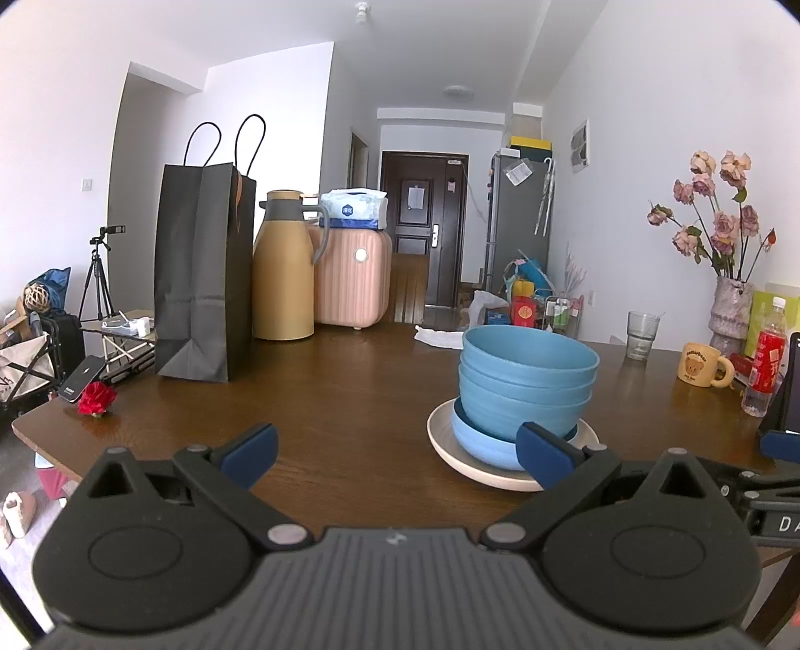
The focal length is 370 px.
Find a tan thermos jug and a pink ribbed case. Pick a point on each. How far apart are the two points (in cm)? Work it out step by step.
Tan thermos jug: at (284, 256), depth ≈ 72.4 cm
Pink ribbed case: at (351, 290), depth ≈ 84.8 cm
Offset in the image plane ≈ 13.6 cm
Depth offset = 84.8 − 72.4 = 12.4 cm
Distance = √(offset in the image plane² + depth offset²) = √(13.6² + 12.4²) = 18.4 cm
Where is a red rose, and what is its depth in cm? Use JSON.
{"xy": [95, 398], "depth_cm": 36.6}
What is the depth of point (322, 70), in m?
2.624
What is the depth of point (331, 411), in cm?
48.4
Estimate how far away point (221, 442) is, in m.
0.379
